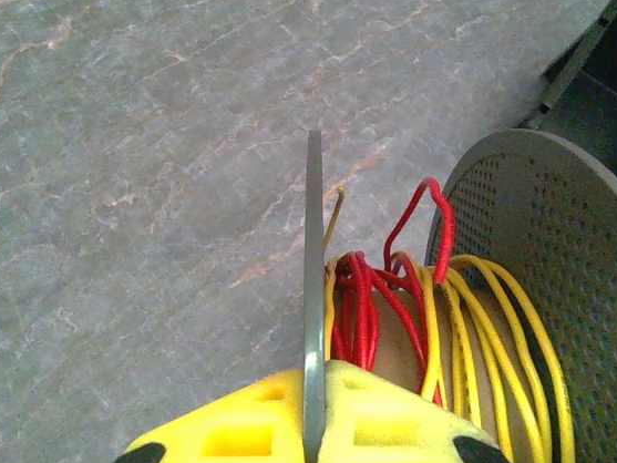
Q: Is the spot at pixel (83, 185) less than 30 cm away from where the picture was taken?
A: No.
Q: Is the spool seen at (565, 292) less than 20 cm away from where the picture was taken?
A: Yes.
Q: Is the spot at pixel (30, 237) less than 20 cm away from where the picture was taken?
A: No.
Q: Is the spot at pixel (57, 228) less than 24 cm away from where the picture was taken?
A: No.
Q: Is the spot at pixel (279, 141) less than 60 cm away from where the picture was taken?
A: Yes.
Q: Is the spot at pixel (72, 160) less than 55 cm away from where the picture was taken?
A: Yes.
